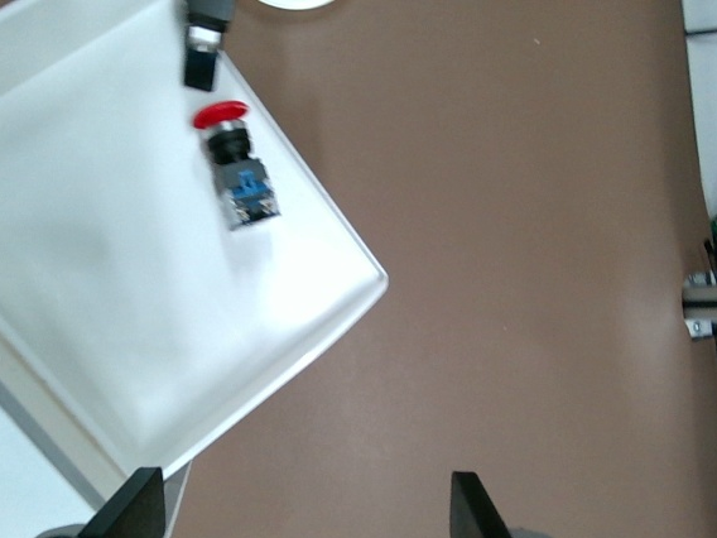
Input: How far from the tips of my gripper is the red-capped button at pixel x=227, y=110? Use a full sentence.
Output: The red-capped button at pixel x=227, y=110 lies roughly 9.8in from the fingertips.
